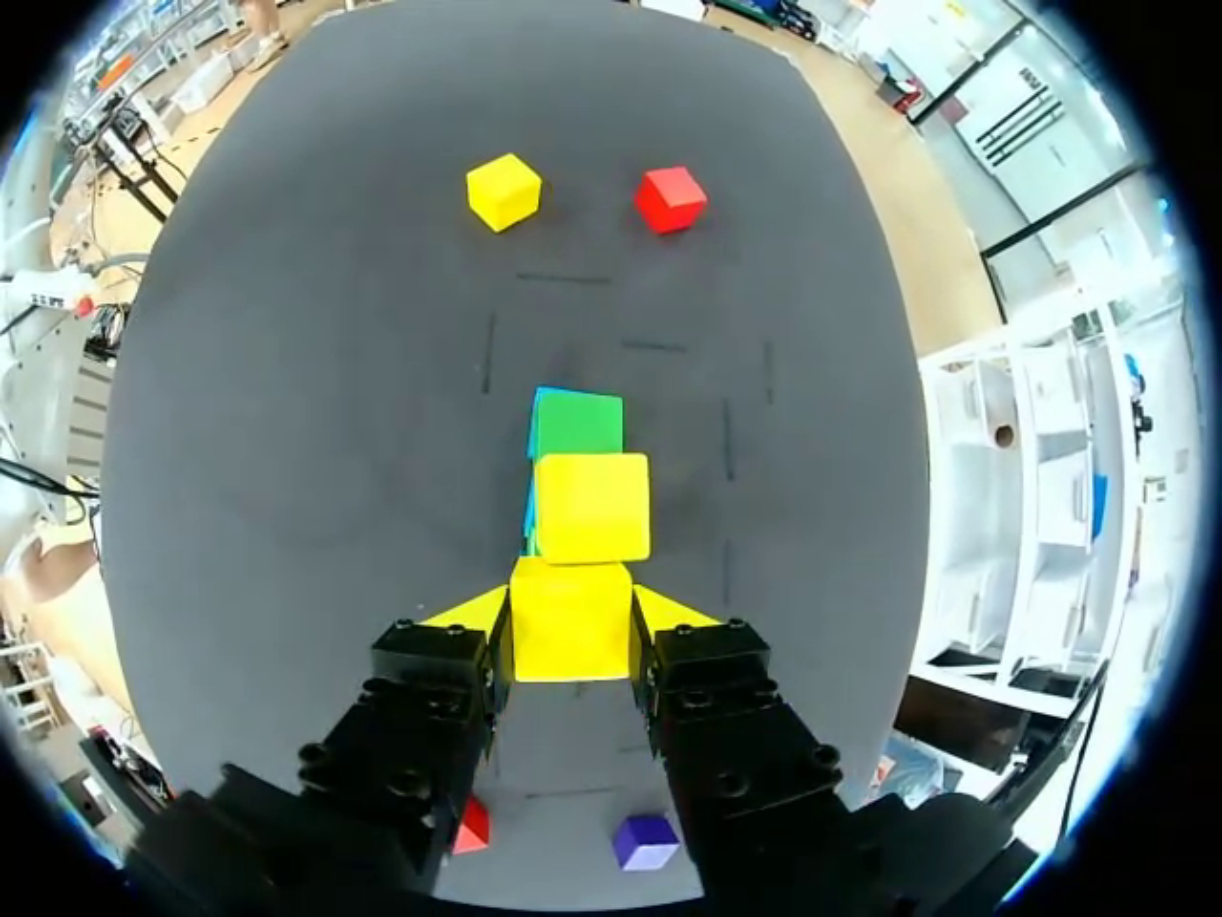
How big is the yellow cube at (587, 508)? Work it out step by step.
Physical size ≈ 3.0 cm
Edge pixels: (537, 508), (648, 508)
Size in the image = 648 - 537 = 111 px
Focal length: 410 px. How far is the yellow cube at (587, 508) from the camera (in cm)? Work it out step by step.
Depth = focal length × physical size / size in the image = 410 × 3.0 / 111 = 11.1 cm
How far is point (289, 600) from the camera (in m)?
0.16
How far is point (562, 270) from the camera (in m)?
0.21
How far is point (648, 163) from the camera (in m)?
0.23
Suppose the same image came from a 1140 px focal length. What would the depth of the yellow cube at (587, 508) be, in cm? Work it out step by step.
Depth = focal length × physical size / size in the image = 1140 × 3.0 / 111 = 30.8 cm
